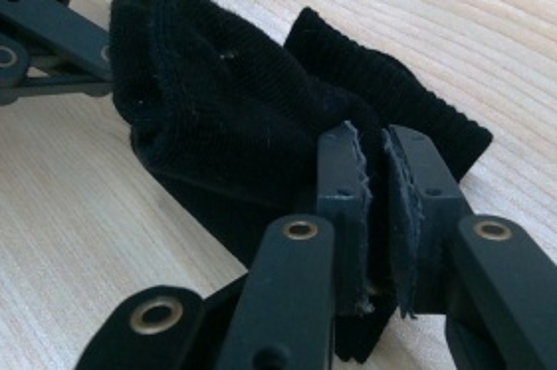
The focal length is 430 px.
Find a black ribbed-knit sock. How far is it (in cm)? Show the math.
Pixel: (355, 68)
Opposite edges: (295, 24), (478, 157)
Apparent size = sqrt((478 - 295)^2 + (157 - 24)^2) = 226 px
Real size ≈ 6.6 cm
Depth = focal length * real size / apparent size = 430 * 6.6 / 226 = 12.6 cm
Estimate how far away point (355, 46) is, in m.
0.126
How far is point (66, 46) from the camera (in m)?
0.100
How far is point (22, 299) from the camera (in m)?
0.137
